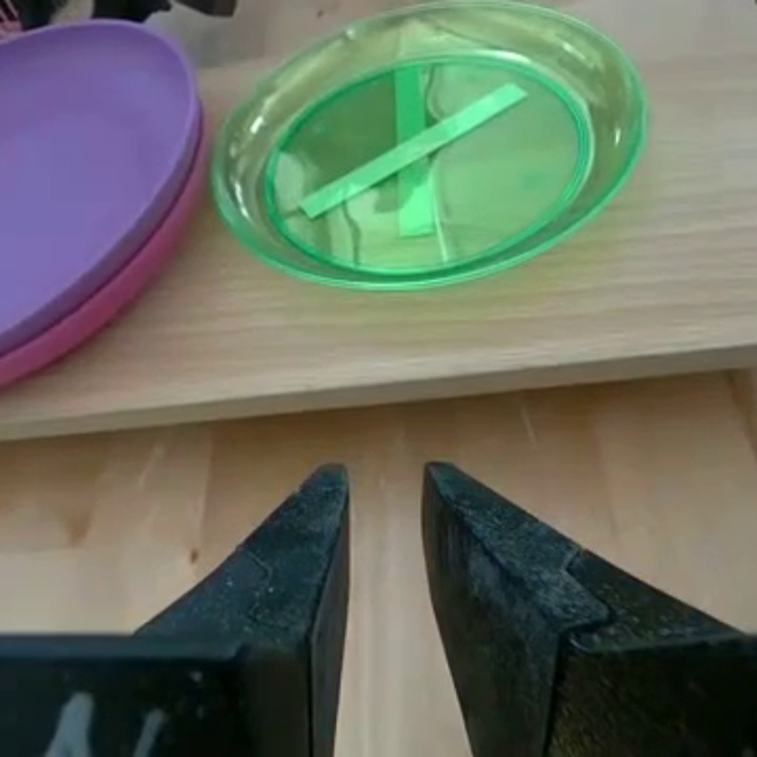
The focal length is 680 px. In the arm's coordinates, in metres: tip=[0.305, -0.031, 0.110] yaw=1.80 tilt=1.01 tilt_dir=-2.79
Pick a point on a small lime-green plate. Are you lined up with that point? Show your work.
Small lime-green plate: pixel (430, 148)
Going straight down, the gripper lands at: (441, 682)
Error right in the image ≈ 0.019 m
Error up in the image ≈ 0.181 m
Image right, in the arm's axes = (cos(yaw), sin(yaw)) = (cos(1.80), sin(1.80)) = (-0.227, 0.974)
Image up, in the arm's axes = (-sin(yaw), cos(yaw)) = (-0.974, -0.227)
Move = error right × image right + error up × image up = 0.019 × (-0.227, 0.974) + 0.181 × (-0.974, -0.227) = (-0.181, -0.023) m
New position = tip + move = (0.305, -0.031) + (-0.181, -0.023) = (0.124, -0.054) m
Length of the move = √((-0.181)² + (-0.023)²) = 0.182 m
Lined up (within 0.02 m)? 0.182 ≥ 0.02, so no
